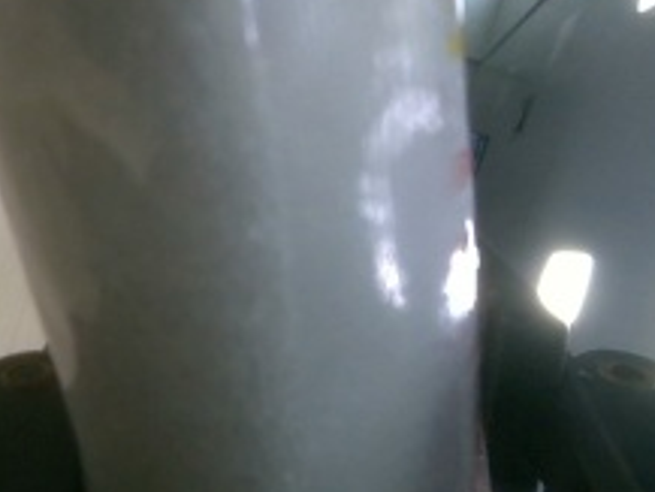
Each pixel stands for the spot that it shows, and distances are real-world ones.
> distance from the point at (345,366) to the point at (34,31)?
Around 4 cm.
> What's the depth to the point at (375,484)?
I'd estimate 6 cm.
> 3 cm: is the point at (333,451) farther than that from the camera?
yes
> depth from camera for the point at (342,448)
About 6 cm.
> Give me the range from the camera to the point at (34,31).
Around 5 cm.
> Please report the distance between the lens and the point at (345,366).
Depth: 6 cm.
